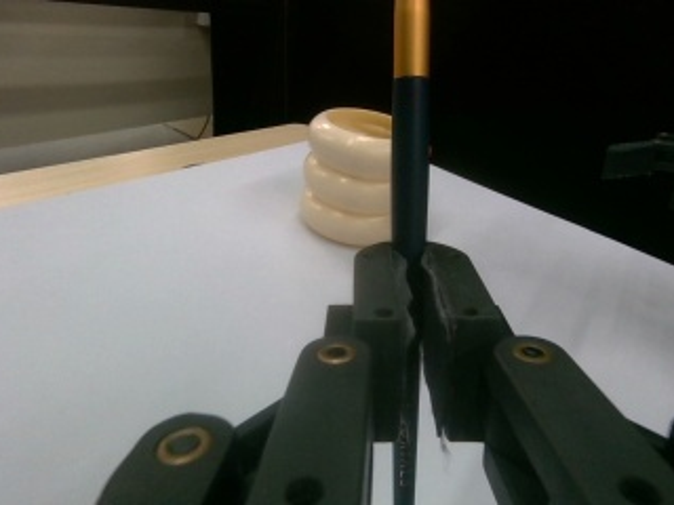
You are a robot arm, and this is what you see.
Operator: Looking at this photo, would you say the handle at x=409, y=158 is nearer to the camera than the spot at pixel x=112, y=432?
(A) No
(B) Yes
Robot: B
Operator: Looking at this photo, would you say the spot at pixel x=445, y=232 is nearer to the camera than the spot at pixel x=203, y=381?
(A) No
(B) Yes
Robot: A
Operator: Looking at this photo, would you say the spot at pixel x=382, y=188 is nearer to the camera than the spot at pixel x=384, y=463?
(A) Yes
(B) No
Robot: B
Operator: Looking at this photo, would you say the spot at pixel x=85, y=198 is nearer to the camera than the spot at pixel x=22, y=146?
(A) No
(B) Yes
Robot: B
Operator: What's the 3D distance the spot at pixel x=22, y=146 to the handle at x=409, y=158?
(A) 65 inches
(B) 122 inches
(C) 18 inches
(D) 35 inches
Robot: A
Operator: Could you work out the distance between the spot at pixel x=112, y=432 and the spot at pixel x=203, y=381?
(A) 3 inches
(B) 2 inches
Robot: B
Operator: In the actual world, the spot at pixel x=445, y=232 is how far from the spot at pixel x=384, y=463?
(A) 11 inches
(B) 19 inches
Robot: A
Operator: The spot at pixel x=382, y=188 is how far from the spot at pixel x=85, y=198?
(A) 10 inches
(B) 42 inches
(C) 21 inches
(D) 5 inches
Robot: A
